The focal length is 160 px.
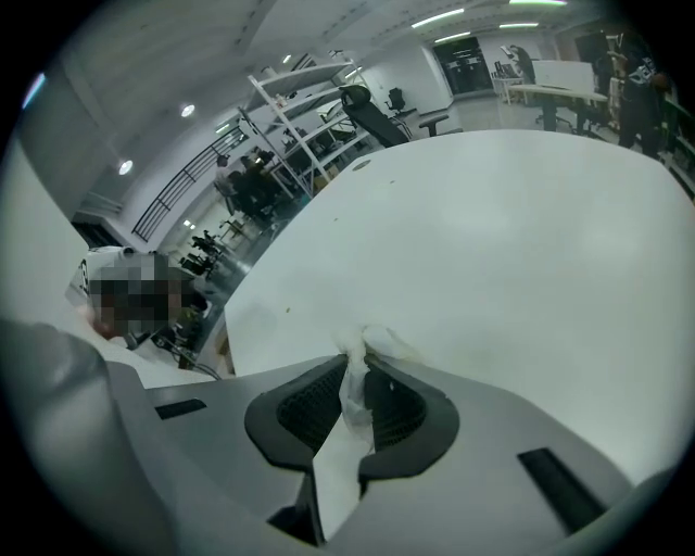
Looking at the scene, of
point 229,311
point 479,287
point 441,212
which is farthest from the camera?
point 229,311

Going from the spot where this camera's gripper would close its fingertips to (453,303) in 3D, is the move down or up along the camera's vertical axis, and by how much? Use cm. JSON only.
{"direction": "up", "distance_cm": 3.4}

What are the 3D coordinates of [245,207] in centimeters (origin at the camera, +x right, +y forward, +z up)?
(-219.4, 281.2, 137.9)

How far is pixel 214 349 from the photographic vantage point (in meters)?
1.554

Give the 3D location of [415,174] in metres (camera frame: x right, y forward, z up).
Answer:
(0.098, 0.233, 0.166)

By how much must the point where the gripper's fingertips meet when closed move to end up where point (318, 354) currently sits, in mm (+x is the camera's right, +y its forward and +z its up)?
(-26, 33, -18)

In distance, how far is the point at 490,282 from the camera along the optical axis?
0.318ft

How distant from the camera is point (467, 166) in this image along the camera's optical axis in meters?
0.179

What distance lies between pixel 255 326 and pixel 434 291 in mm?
245

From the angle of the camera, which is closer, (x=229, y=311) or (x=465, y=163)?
(x=465, y=163)

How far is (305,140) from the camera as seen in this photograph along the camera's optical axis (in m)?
1.529

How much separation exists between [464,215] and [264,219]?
3.747 meters

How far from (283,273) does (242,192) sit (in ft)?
11.553

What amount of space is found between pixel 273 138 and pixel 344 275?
8.991ft

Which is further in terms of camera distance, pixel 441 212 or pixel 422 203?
pixel 422 203

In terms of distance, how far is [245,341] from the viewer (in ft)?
0.705

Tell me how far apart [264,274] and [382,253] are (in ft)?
0.848

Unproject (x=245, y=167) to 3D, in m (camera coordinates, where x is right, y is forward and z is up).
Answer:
(-2.206, 2.604, 2.200)

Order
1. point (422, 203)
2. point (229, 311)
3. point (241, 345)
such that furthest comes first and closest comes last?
point (229, 311) → point (241, 345) → point (422, 203)

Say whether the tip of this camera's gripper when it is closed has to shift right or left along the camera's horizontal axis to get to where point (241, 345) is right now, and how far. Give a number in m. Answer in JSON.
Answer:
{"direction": "left", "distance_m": 0.169}

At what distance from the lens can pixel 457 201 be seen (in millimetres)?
155

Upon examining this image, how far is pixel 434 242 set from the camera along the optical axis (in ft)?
0.466

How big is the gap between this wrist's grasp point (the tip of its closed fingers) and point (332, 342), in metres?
0.037

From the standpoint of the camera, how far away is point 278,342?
6.93 inches

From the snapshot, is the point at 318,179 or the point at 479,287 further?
the point at 318,179

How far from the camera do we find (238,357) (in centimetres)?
20.2

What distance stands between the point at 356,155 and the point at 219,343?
3.878 m
